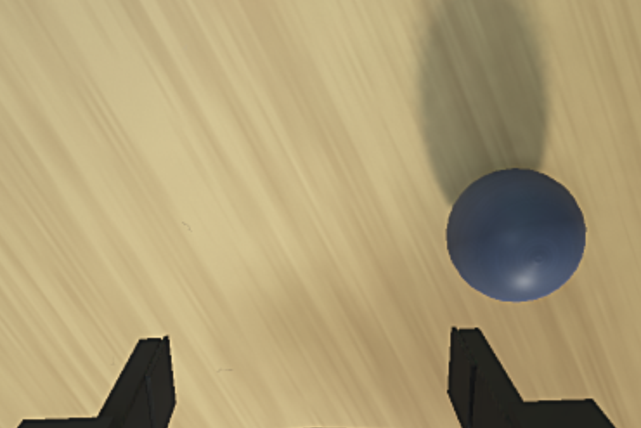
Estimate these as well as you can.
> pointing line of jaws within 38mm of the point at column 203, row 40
No
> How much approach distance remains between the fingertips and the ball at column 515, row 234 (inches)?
Roughly 1.3in.
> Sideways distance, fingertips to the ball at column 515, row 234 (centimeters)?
For the ball at column 515, row 234: 5.9cm right.
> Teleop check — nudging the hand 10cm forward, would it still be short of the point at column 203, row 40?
No
